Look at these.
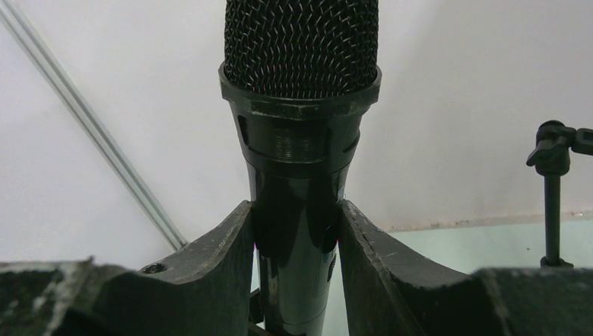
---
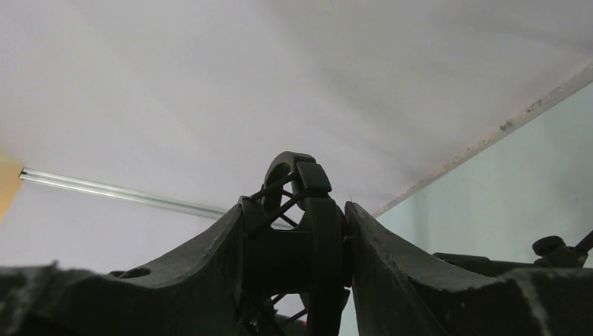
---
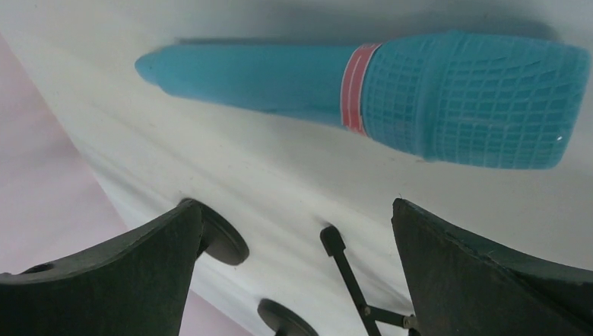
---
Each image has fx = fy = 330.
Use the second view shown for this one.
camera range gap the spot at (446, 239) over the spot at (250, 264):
41 cm
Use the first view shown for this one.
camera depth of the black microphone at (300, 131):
10 cm
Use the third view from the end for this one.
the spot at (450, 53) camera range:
46 cm
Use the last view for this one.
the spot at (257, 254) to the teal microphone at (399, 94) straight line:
33 cm
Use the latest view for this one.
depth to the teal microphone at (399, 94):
11 cm
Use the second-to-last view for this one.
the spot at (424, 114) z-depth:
49 cm
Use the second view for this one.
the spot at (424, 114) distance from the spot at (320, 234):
43 cm
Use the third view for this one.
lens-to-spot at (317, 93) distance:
13 cm
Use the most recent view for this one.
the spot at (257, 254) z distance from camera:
39 cm
